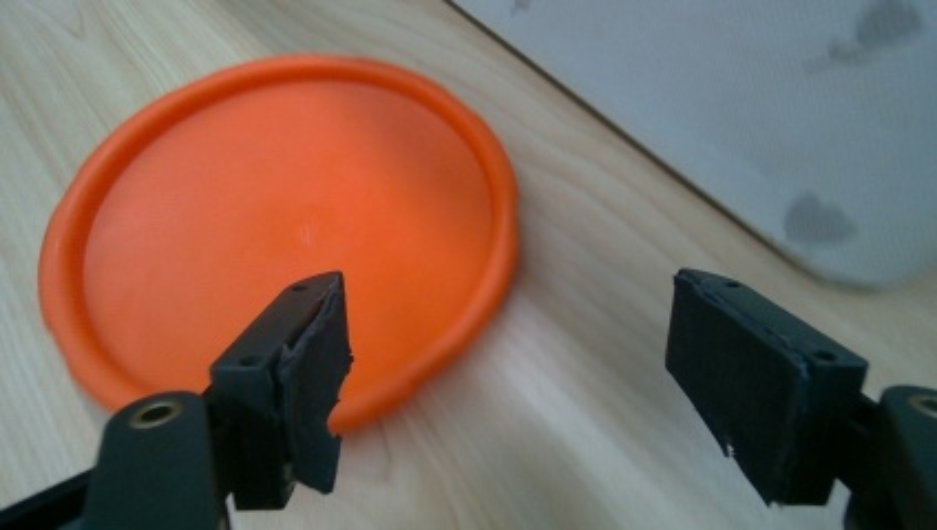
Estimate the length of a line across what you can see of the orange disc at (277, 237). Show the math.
True size ≈ 16.5 cm
Edge pixels: (54, 215), (513, 261)
Apparent size = √((513 − 54)² + (261 − 215)²) = 461 px
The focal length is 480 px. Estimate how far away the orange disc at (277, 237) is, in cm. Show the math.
Depth = focal length × true size ÷ apparent size = 480 × 16.5 ÷ 461 = 17.2 cm
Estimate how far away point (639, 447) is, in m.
0.138
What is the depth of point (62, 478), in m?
0.139
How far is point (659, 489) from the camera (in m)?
0.132
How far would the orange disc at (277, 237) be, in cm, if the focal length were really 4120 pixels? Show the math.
Depth = focal length × true size ÷ apparent size = 4120 × 16.5 ÷ 461 = 147.5 cm
